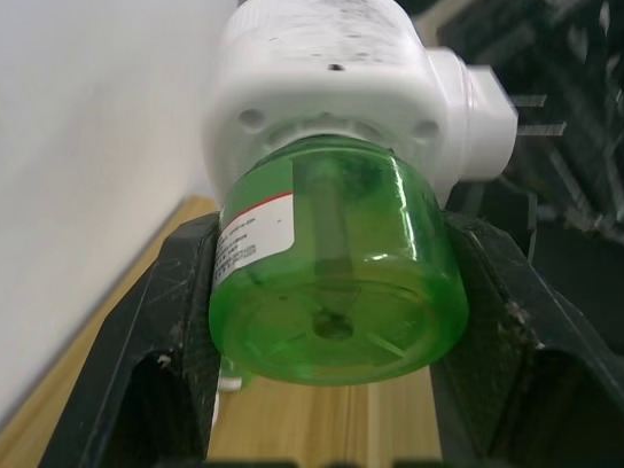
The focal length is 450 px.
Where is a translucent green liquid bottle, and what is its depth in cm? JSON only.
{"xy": [340, 267], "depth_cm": 6.3}
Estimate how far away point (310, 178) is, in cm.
7.2
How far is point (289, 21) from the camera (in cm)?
9.4
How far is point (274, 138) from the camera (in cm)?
8.9
